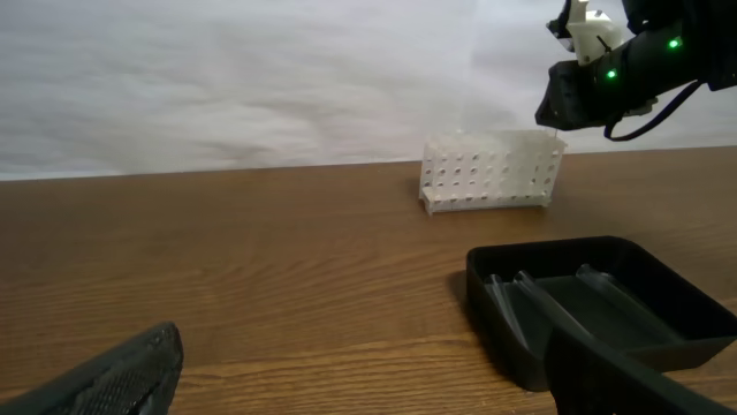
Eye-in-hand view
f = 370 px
Is the black tray located at x=638, y=306 located on the left relative to the gripper in this image? Yes or no?
no
How far does the hand have to reach forward to get level with the black tray located at x=638, y=306 (inches)? Number only.
8.3
